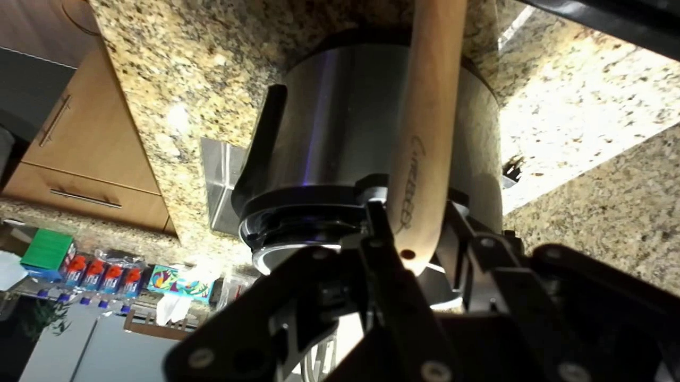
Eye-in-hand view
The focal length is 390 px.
Q1. Relative to the camera, is the spot at x=524, y=119 farther off than the spot at x=96, y=353? Yes or no?
A1. No.

Q2. What's the front-to-back distance from the spot at x=337, y=319 to the spot at x=7, y=274, relative to the camera?
A2. My estimate is 359.7 cm.

Q3. Give me the range from the camera to the spot at x=172, y=358.
A3. 8.1 cm from the camera.

Q4. What distance is the spot at x=610, y=65 from the camera at?
A4. 35.5 cm, roughly.

